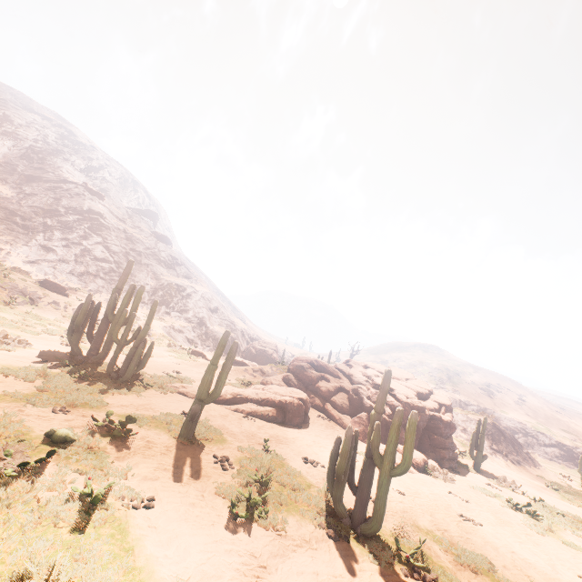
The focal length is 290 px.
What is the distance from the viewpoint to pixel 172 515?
5.47 m

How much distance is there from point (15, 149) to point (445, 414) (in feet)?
271

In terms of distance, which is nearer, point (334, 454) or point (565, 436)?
point (334, 454)

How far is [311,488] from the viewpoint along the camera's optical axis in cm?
855

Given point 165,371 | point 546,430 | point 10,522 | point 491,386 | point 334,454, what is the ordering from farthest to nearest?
1. point 491,386
2. point 546,430
3. point 165,371
4. point 334,454
5. point 10,522

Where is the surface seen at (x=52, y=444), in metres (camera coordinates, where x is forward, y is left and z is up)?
(6.30, 5.17, -3.32)

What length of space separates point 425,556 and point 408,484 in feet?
17.3

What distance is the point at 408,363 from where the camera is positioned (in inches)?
2820

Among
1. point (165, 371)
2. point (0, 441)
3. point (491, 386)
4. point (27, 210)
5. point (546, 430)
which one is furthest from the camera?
point (491, 386)

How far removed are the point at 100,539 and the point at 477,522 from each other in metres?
11.4

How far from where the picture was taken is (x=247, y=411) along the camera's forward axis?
14.2 m

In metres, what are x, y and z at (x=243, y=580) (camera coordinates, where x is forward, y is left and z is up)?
(4.46, 0.73, -4.44)

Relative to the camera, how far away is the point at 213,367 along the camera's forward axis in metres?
9.30

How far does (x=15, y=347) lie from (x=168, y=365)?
29.6 ft

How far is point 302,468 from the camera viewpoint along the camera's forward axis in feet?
32.1

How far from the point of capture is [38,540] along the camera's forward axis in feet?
13.0

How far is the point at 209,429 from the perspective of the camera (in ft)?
33.4

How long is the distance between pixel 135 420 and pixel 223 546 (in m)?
4.23

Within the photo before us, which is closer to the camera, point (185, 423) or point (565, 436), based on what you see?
point (185, 423)

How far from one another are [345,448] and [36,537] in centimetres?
575

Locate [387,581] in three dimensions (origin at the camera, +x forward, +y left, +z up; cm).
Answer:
(555, -185, -554)

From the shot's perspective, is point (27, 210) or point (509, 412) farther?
point (509, 412)

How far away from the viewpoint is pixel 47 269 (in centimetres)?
3556
